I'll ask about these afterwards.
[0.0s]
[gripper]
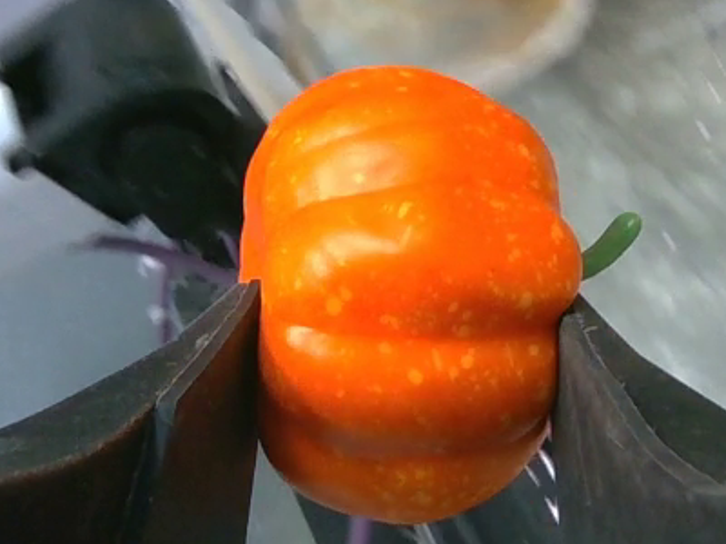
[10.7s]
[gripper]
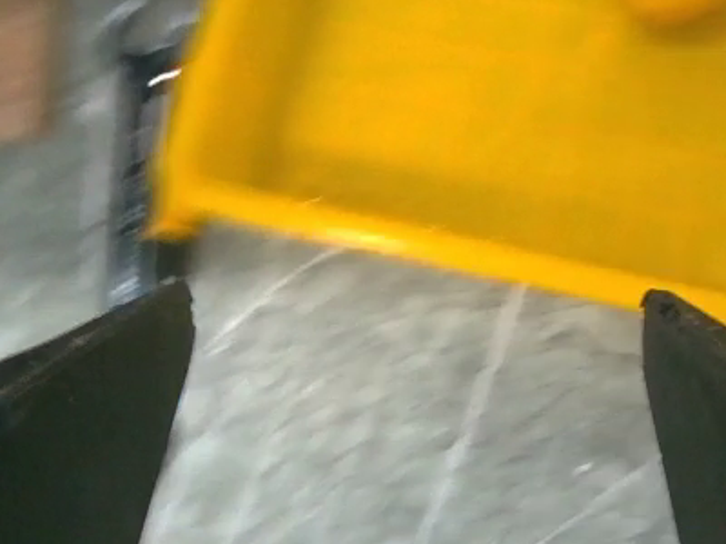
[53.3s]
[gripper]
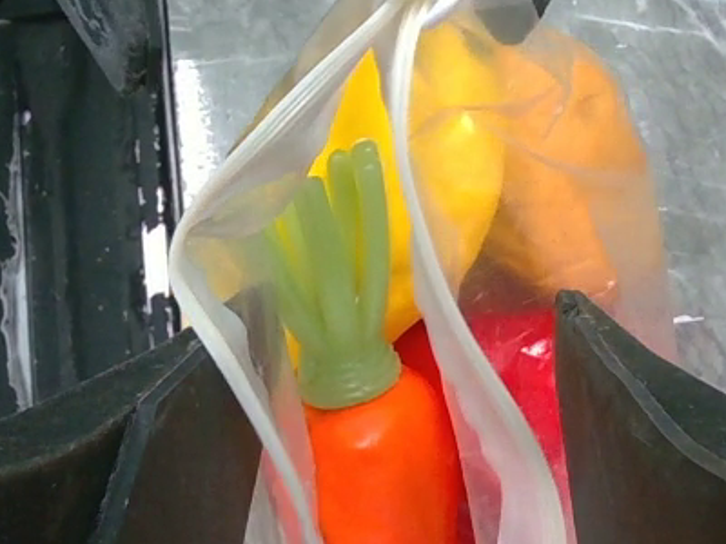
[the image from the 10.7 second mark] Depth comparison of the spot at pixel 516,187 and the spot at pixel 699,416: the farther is the spot at pixel 516,187.
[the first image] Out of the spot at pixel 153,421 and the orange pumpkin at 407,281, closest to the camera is the spot at pixel 153,421.
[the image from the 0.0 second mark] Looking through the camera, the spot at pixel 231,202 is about 0.336 m away.
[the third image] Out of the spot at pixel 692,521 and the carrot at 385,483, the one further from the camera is the carrot at 385,483.
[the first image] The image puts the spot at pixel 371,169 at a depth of 0.124 m.
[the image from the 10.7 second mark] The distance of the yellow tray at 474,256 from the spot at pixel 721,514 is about 0.173 m.
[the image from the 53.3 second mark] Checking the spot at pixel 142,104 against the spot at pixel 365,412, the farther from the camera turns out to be the spot at pixel 142,104.
